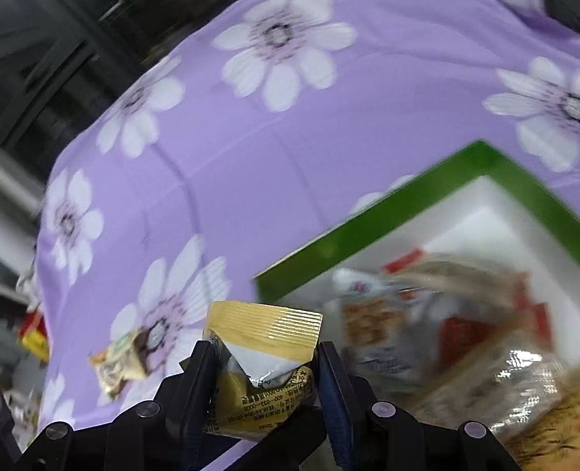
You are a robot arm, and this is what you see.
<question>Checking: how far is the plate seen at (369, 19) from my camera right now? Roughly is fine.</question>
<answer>This image doesn't seem to have a plate in it.</answer>
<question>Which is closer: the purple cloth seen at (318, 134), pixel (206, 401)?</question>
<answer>Pixel (206, 401), I think.</answer>
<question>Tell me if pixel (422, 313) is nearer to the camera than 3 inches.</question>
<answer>No</answer>
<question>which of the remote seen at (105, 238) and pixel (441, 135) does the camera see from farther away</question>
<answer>I don't see any remote in this image.</answer>
